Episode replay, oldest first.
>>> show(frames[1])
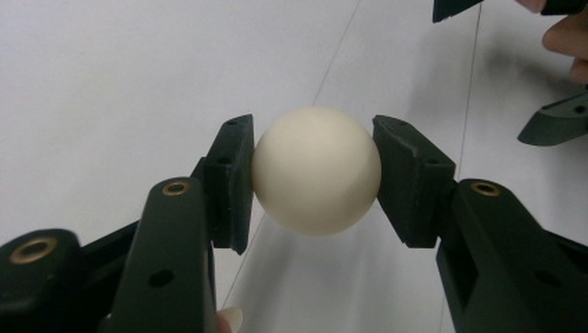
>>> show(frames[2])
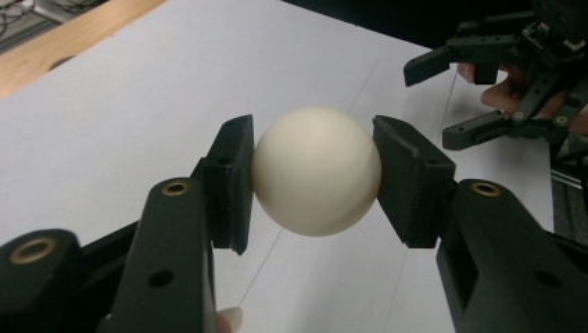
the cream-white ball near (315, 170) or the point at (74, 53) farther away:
The point at (74, 53).
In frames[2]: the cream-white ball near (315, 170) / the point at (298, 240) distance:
5.7 in.
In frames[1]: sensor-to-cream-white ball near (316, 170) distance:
3.6 in.
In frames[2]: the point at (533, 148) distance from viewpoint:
12.2 in.
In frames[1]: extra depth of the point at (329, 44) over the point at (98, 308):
5.7 in.
